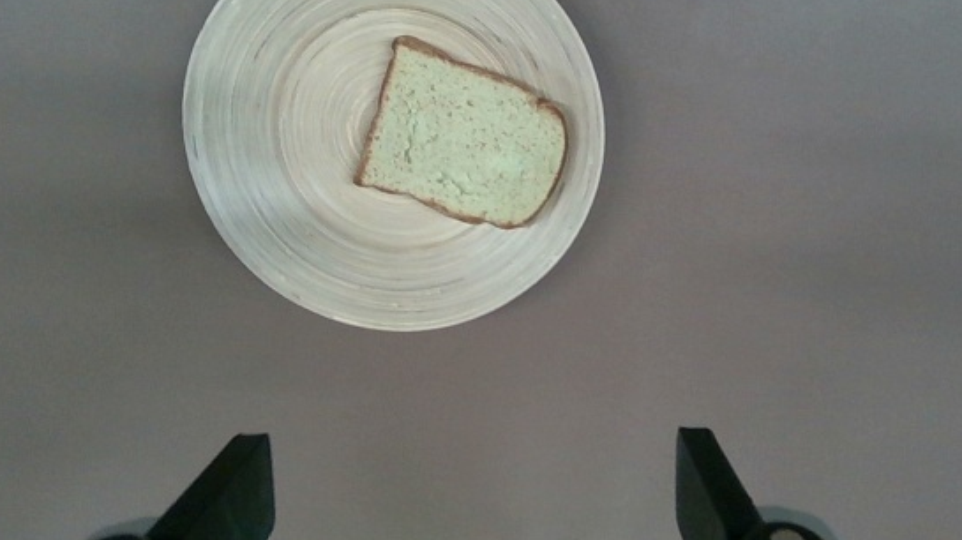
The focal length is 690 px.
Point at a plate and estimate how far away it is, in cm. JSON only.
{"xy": [290, 59], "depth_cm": 49.8}
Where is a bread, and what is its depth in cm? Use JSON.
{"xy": [463, 142], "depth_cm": 50.3}
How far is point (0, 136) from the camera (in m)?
0.512
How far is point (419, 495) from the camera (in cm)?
61.3
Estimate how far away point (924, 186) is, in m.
0.557
